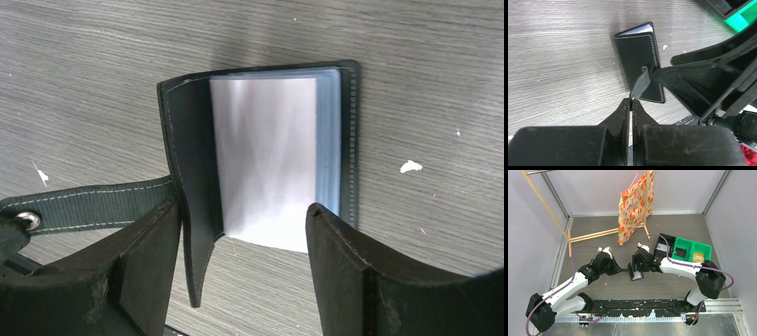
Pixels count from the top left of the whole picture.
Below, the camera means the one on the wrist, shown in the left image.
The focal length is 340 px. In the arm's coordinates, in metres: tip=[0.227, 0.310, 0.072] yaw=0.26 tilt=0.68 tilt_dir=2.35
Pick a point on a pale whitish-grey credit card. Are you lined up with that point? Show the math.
Pale whitish-grey credit card: at (263, 149)
Going straight down, the gripper lands at: (276, 177)
Offset right in the picture ≈ -0.007 m
Offset up in the picture ≈ 0.016 m
Picture right, in the arm's axes = (cos(yaw), sin(yaw)) = (cos(0.26), sin(0.26)) = (0.966, 0.257)
Picture up, in the arm's axes = (-sin(yaw), cos(yaw)) = (-0.257, 0.966)
Move = offset right * picture right + offset up * picture up = -0.007 * (0.966, 0.257) + 0.016 * (-0.257, 0.966) = (-0.011, 0.014) m
Goal = tip + move = (0.227, 0.310) + (-0.011, 0.014) = (0.216, 0.324) m
Length of the move = sqrt((-0.011)^2 + 0.014^2) = 0.018 m
Lined up (within 0.02 m)? 0.018 < 0.02, so yes
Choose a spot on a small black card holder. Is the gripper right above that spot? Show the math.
Small black card holder: at (192, 141)
Going straight down, the gripper lands at: (276, 177)
Offset right in the picture ≈ -0.029 m
Offset up in the picture ≈ 0.026 m
Picture right, in the arm's axes = (cos(yaw), sin(yaw)) = (cos(0.26), sin(0.26)) = (0.966, 0.257)
Picture up, in the arm's axes = (-sin(yaw), cos(yaw)) = (-0.257, 0.966)
Move = offset right * picture right + offset up * picture up = -0.029 * (0.966, 0.257) + 0.026 * (-0.257, 0.966) = (-0.035, 0.018) m
Goal = tip + move = (0.227, 0.310) + (-0.035, 0.018) = (0.192, 0.328) m
Length of the move = sqrt((-0.035)^2 + 0.018^2) = 0.039 m
Lined up (within 0.02 m)? 0.039 >= 0.02, so no
